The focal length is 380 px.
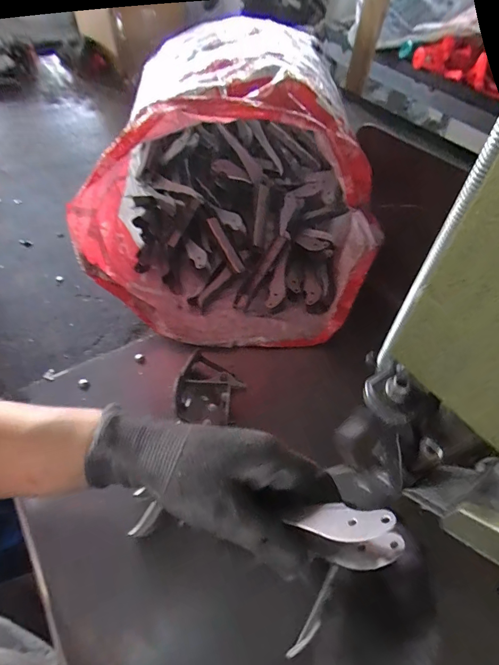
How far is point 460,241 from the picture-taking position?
116 mm

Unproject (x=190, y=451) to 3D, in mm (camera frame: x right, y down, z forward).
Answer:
(-33, 68, 213)

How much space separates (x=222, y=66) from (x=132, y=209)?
0.805 feet

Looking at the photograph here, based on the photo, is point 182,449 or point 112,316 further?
point 112,316

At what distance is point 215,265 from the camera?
525 mm

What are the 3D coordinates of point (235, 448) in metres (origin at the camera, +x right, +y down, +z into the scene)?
(-0.008, 0.066, 0.214)

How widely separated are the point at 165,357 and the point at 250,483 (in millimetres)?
269

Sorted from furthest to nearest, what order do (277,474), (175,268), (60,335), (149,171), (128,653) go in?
1. (149,171)
2. (175,268)
3. (60,335)
4. (128,653)
5. (277,474)

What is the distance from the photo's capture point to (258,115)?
28.4cm

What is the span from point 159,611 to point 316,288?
1.361 feet

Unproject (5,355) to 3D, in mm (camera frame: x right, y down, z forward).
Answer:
(-292, 27, 449)

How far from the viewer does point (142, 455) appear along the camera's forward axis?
216 mm

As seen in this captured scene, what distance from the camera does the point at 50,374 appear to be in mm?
434

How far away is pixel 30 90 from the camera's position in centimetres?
107.0

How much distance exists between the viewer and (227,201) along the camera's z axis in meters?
0.59

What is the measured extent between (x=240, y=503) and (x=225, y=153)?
1.780 ft

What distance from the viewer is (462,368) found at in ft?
0.45

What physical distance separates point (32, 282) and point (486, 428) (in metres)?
0.56

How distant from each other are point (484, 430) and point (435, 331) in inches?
1.61

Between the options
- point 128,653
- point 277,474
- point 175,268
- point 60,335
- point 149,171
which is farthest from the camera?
point 149,171

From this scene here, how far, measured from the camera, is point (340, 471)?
0.28 metres

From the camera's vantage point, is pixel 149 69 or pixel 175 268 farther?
pixel 149 69

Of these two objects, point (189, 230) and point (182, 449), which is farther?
point (189, 230)
